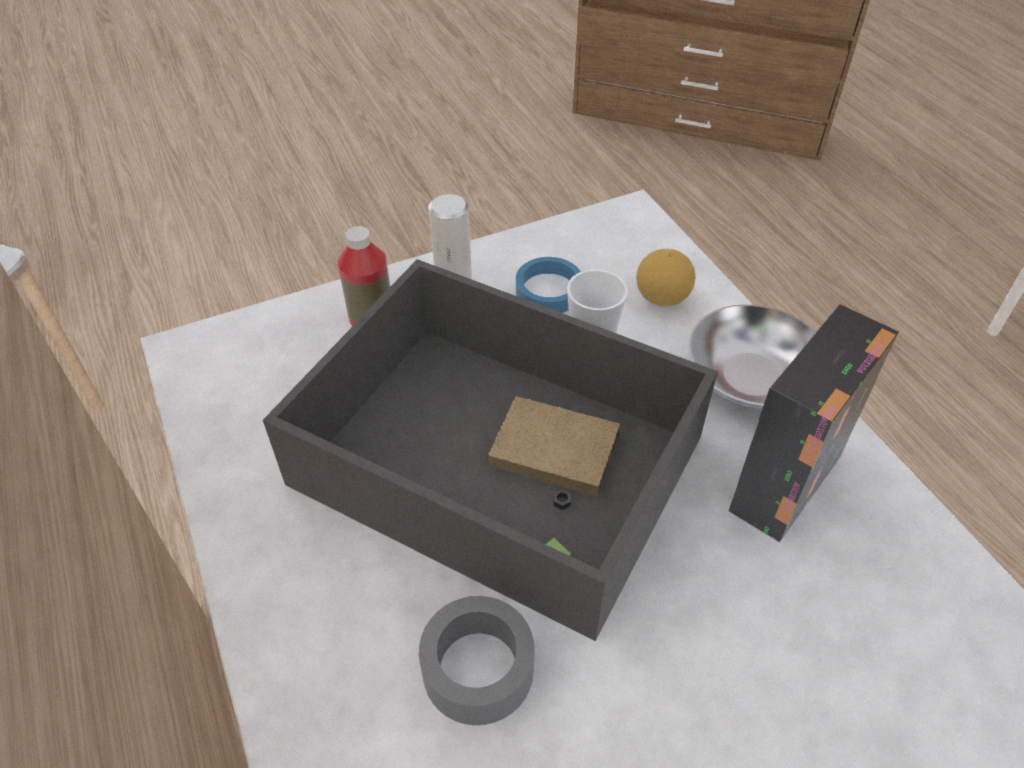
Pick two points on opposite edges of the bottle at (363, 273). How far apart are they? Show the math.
Physical size ≈ 6.1 cm
Edge pixels: (340, 278), (387, 269)
Size in the image = √((387 - 340)² + (278 - 269)²) = 48 px
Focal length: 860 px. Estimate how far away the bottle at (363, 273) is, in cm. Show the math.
Depth = focal length · physical size / size in the image = 860 · 6.1 / 48 = 109.3 cm
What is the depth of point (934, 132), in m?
2.838
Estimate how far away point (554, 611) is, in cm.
87.7
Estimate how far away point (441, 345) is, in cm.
115.2
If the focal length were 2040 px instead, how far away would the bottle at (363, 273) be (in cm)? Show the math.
Depth = focal length · physical size / size in the image = 2040 · 6.1 / 48 = 259.2 cm
